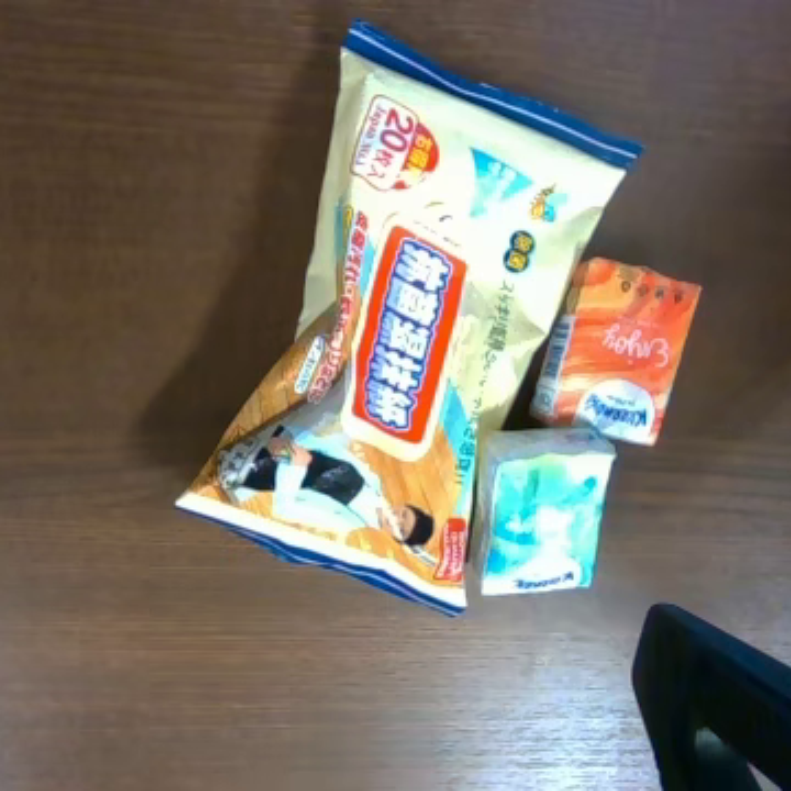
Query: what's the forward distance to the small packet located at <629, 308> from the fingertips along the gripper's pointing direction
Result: 22.8 centimetres
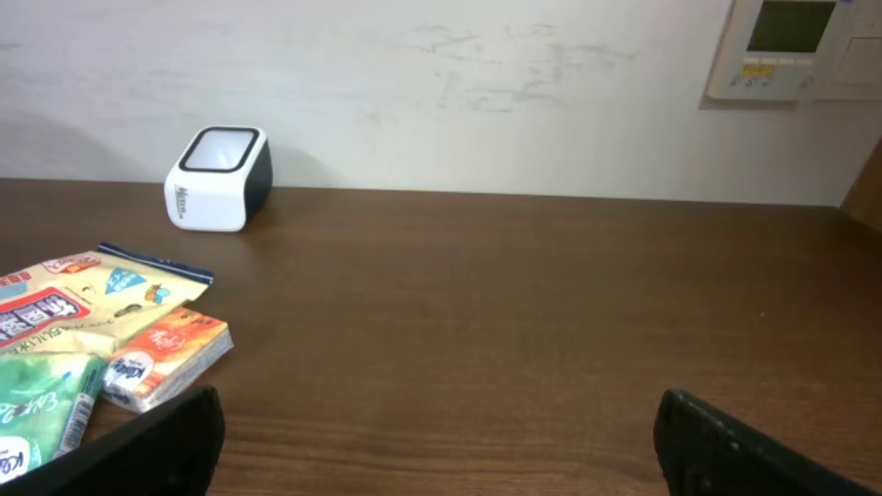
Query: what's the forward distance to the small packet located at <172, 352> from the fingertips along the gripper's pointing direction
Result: 17.1 centimetres
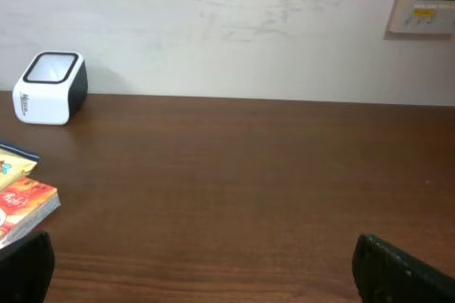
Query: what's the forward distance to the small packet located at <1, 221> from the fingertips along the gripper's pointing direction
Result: 15.3 centimetres
